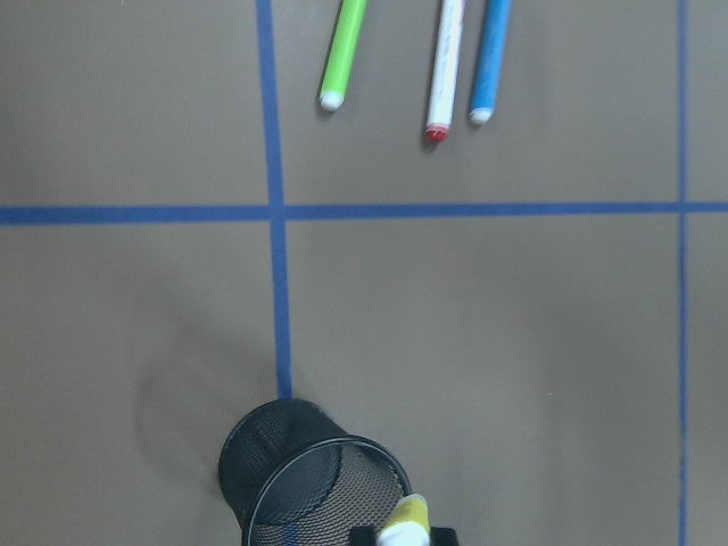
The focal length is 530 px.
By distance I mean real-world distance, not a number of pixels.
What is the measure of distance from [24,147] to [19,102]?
0.03 metres

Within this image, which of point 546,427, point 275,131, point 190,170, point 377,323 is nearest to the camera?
point 190,170

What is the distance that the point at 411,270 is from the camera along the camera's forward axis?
415mm

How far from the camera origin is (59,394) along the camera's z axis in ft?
1.03

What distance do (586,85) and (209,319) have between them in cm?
38.8

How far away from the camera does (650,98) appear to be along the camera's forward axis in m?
0.52

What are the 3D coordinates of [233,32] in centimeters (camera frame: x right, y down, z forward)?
(-8.8, -16.4, 35.7)

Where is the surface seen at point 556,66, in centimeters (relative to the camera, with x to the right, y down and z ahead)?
(17.0, -18.4, 46.5)

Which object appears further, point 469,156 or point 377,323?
point 469,156

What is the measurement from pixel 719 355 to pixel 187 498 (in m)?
0.55

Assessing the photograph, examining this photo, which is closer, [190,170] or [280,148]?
[190,170]

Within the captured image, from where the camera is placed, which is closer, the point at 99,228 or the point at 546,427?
the point at 99,228

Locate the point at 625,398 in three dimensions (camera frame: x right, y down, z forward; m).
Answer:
(0.252, 0.120, 0.510)

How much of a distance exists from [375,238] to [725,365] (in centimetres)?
43.6

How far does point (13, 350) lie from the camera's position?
12.01 inches

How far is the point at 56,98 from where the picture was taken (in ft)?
1.03

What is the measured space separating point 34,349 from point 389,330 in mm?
235

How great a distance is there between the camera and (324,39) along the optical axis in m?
0.38

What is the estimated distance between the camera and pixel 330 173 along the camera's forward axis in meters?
0.39

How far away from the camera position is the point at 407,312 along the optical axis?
41.4cm

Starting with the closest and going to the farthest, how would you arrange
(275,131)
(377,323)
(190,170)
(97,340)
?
(97,340) < (190,170) < (275,131) < (377,323)

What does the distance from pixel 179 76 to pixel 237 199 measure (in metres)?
0.09

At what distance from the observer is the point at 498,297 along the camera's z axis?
1.480 feet
